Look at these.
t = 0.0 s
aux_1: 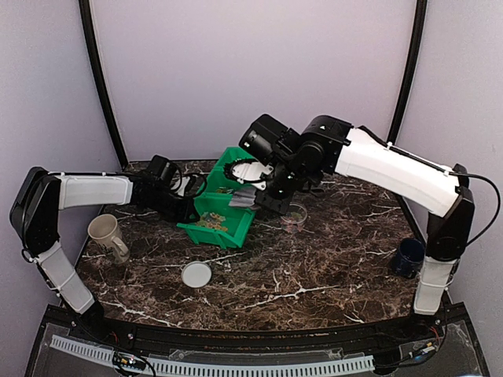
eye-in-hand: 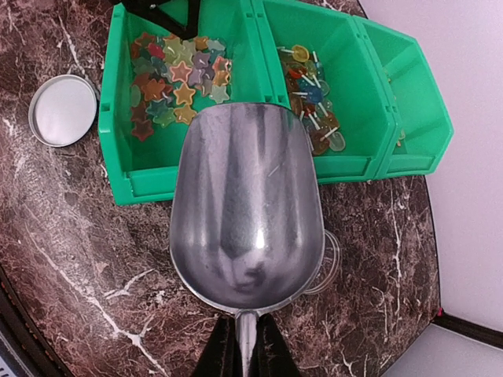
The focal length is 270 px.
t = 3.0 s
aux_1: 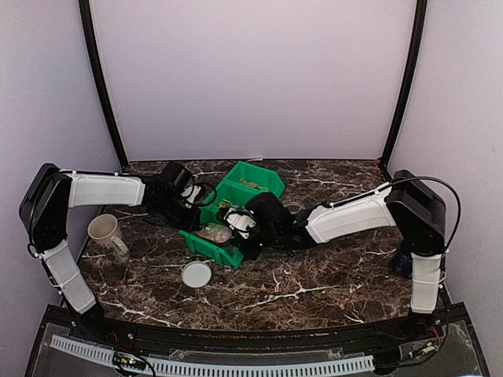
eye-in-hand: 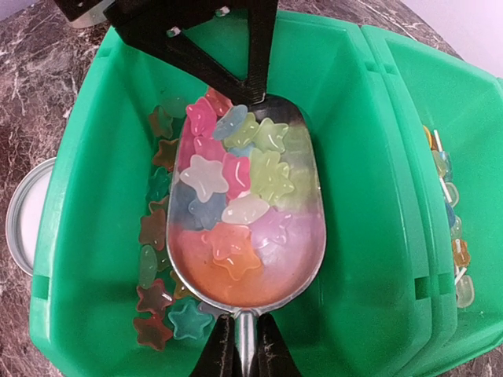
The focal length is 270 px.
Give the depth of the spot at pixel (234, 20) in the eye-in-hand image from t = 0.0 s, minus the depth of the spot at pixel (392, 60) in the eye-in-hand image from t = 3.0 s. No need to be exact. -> 5 inches
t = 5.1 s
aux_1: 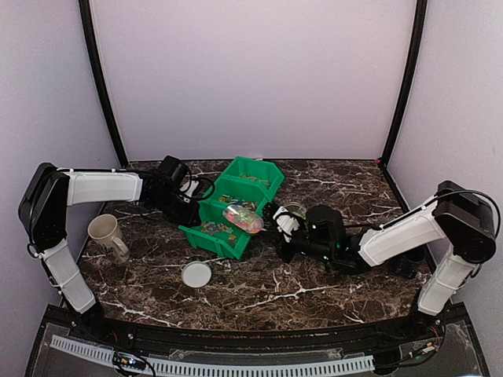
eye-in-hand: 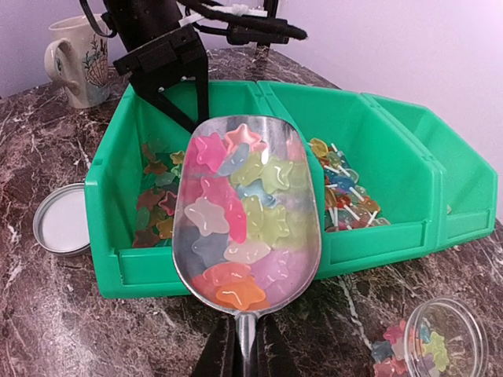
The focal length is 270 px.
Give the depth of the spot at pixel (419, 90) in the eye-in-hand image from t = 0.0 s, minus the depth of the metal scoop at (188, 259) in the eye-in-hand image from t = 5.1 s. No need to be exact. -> 7 inches
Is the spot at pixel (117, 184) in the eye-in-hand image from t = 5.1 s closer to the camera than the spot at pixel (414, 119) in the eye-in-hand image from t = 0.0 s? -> yes
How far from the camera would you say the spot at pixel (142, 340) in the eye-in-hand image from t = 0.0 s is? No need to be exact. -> 11 inches
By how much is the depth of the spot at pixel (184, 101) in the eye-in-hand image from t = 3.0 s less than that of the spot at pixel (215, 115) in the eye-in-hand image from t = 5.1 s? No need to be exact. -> 4 inches
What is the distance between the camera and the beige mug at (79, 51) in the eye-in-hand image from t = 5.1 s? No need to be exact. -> 12 inches
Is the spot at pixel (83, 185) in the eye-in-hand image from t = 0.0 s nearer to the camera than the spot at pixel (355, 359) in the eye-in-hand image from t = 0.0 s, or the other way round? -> the spot at pixel (83, 185) in the eye-in-hand image from t = 0.0 s
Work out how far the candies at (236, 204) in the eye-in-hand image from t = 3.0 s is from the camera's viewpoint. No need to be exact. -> 4 inches
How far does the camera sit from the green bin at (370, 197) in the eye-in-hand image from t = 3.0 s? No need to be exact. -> 4 inches
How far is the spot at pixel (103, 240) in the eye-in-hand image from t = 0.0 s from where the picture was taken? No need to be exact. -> 11 inches
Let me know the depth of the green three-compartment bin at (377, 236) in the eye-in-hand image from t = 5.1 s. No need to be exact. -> 6 inches
